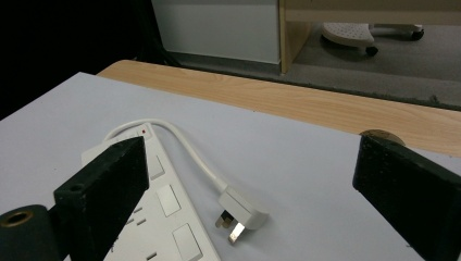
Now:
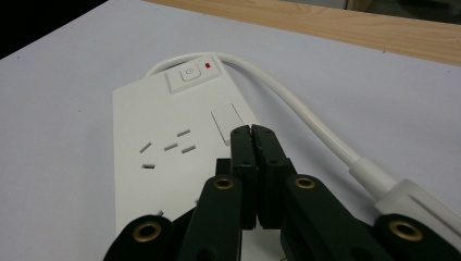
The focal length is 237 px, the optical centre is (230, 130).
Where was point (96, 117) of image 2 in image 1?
[68, 173]
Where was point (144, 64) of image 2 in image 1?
[102, 130]
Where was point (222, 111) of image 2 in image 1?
[150, 160]
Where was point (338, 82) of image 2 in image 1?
[226, 133]
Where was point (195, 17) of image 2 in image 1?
[140, 90]
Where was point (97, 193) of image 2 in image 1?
hidden
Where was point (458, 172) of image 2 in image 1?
[274, 178]
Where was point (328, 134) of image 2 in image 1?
[204, 167]
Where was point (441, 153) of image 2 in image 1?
[270, 170]
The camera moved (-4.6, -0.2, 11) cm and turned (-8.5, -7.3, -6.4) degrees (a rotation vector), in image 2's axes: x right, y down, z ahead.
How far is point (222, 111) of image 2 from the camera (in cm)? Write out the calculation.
Match in image 1: (150, 160)
Lens distortion: small
Without the rotation = (150, 160) rotated by (8.5, 7.3, 6.4) degrees = (182, 117)
Disparity in x = 182 - 222 = -40 px
Pixels from centre = 182 - 230 = -48 px
Depth = (focal length * move right - pixels from centre * move ahead) / disparity = (237 * (-4.6) - (-48) * 11) / (-40) = (-1090.2 - (-528)) / (-40) = -562.2 / (-40) = 14.1 cm
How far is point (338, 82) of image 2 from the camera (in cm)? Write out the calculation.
Match in image 1: (226, 133)
Lens distortion: small
Without the rotation = (226, 133) rotated by (8.5, 7.3, 6.4) degrees = (258, 99)
Disparity in x = 258 - 338 = -80 px
Pixels from centre = 258 - 230 = 28 px
Depth = (focal length * move right - pixels from centre * move ahead) / disparity = (237 * (-4.6) - 28 * 11) / (-80) = (-1090.2 - 308) / (-80) = -1398.2 / (-80) = 17.5 cm
